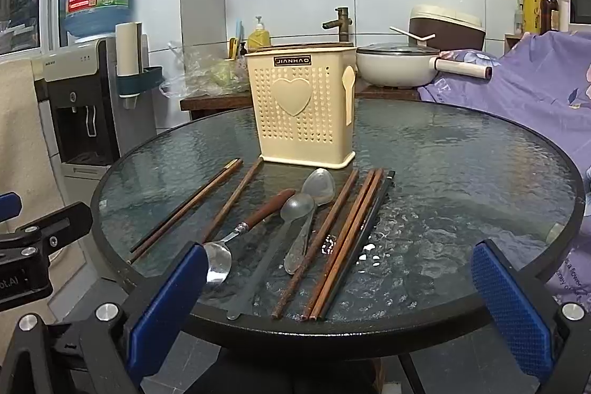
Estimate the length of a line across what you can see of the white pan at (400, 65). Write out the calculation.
Physical size ≈ 12.1 cm
Opposite edges: (424, 46), (424, 85)
Size in the image = 85 − 46 = 39 px
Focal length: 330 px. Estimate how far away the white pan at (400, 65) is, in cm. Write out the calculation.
Depth = focal length × physical size / size in the image = 330 × 12.1 / 39 = 102.4 cm
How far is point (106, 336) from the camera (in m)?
0.054
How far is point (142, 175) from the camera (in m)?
0.431
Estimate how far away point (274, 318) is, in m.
0.192
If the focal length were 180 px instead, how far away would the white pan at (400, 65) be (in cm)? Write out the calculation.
Depth = focal length × physical size / size in the image = 180 × 12.1 / 39 = 55.8 cm
